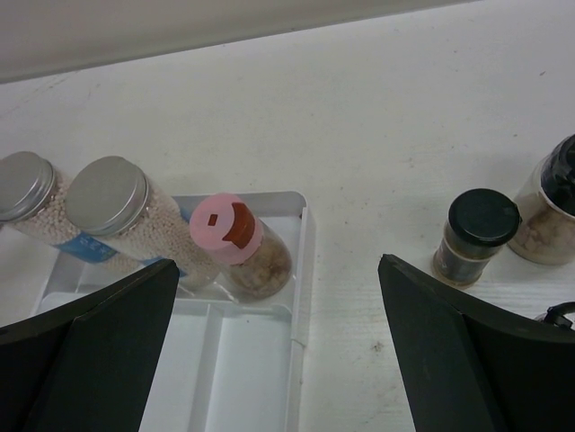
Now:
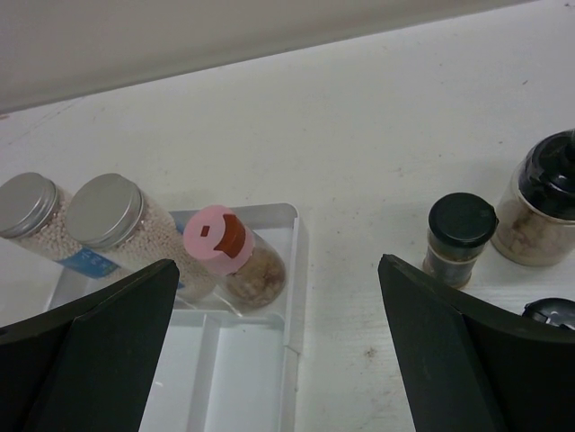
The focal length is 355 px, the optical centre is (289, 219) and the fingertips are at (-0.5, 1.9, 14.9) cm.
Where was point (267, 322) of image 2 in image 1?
[271, 313]
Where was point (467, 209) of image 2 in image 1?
[489, 206]
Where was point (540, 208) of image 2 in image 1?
[561, 206]
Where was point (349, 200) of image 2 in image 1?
[358, 190]
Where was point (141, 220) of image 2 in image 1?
[146, 207]
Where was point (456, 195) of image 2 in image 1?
[477, 191]
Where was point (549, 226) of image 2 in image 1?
[564, 224]
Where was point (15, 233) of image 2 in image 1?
[11, 216]
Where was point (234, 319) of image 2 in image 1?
[237, 310]
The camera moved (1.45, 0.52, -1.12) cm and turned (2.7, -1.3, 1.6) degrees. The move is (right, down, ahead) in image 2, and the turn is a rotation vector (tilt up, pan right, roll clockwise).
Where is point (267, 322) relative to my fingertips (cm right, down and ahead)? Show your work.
In image 1: (271, 313)
Lens distortion: small
Corrected for the turn = (271, 313) rotated by (-2.7, 1.3, -1.6) degrees = (282, 331)
Disparity in x = 282 - 267 = 15 px
Pixels from centre = 282 - 289 = -7 px
Depth = (focal length · move right - pixels from centre · move ahead) / disparity = (355 · 1.45 - (-7) · (-1.12)) / 15 = (514.75 - 7.84) / 15 = 506.91 / 15 = 33.8 cm
Right of the camera = (x - centre x) · depth / focal length = (267 - 289) · 33.8 / 355 = -2.1 cm
Down from the camera = (y - centre y) · depth / focal length = (322 - 219) · 33.8 / 355 = 9.8 cm
From the fingertips = (right, down, depth) - fingertips = (-2.1, 9.8, 33.8) - (-0.5, 1.9, 14.9) = (-1.6, 7.9, 18.9) cm
Between the fingers? no
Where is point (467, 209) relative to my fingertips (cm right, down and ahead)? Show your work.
In image 1: (489, 206)
Lens distortion: small
Corrected for the turn = (489, 206) rotated by (-2.7, 1.3, -1.6) degrees = (499, 217)
Disparity in x = 499 - 467 = 32 px
Pixels from centre = 499 - 289 = 210 px
Depth = (focal length · move right - pixels from centre · move ahead) / disparity = (355 · 1.45 - 210 · (-1.12)) / 32 = (514.75 - (-235.2)) / 32 = 749.95 / 32 = 23.4 cm
Right of the camera ≈ 11.9 cm
Down from the camera ≈ -0.7 cm
From the fingertips = (right, down, depth) - fingertips = (11.9, -0.7, 23.4) - (-0.5, 1.9, 14.9) = (12.4, -2.6, 8.5) cm
Between the fingers? no
